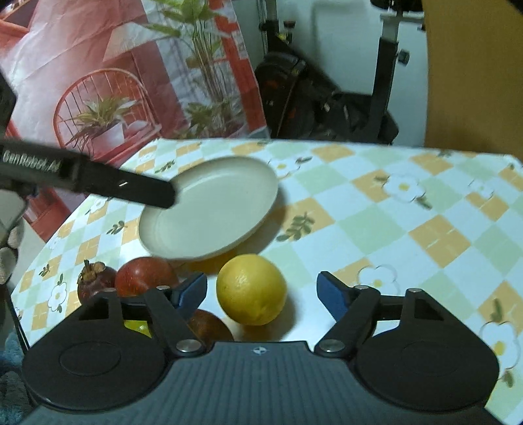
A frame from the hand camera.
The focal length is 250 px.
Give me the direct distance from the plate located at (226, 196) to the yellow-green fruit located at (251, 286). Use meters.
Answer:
It's about 0.179 meters.
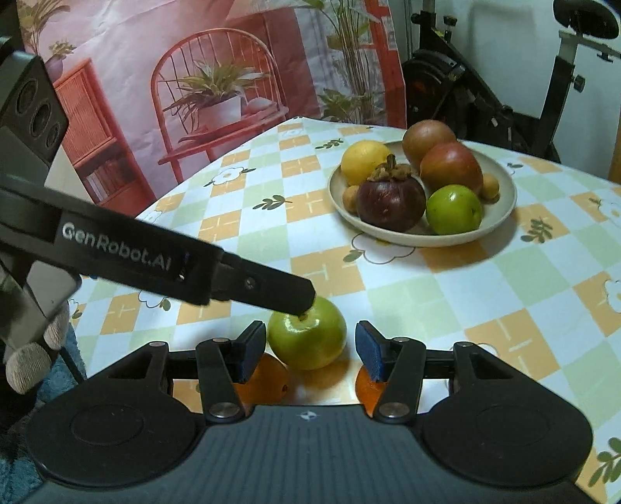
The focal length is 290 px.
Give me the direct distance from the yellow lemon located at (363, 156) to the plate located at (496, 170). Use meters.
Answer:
It's about 0.150 meters.
